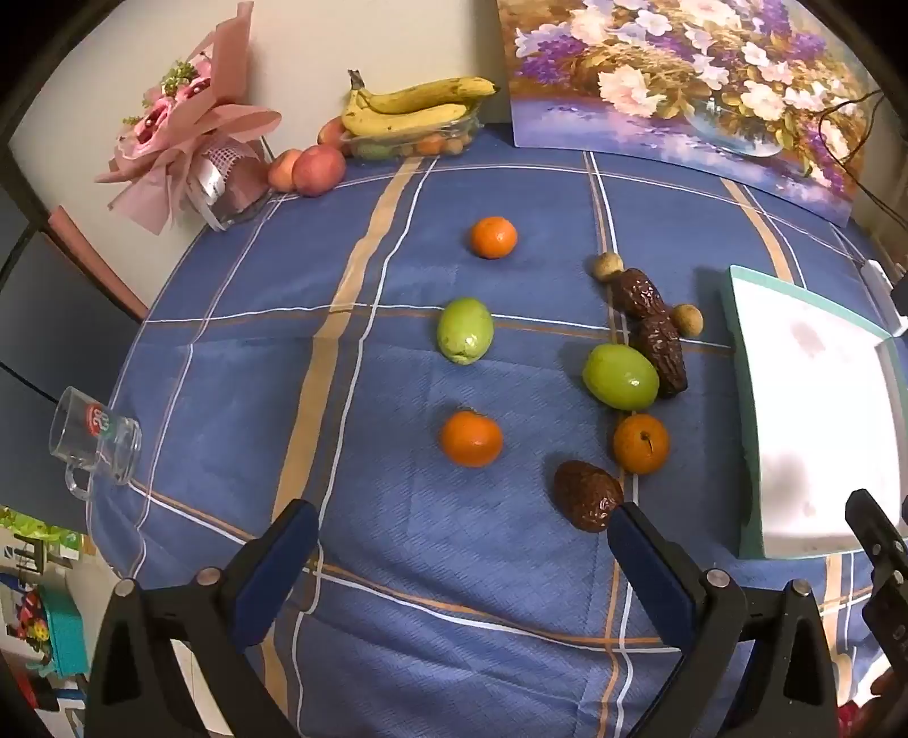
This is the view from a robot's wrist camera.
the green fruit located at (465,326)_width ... 1.5 inches.
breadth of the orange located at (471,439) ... 1.4 inches.
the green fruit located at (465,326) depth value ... 8.8 inches.
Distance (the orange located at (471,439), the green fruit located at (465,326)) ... 3.0 inches.
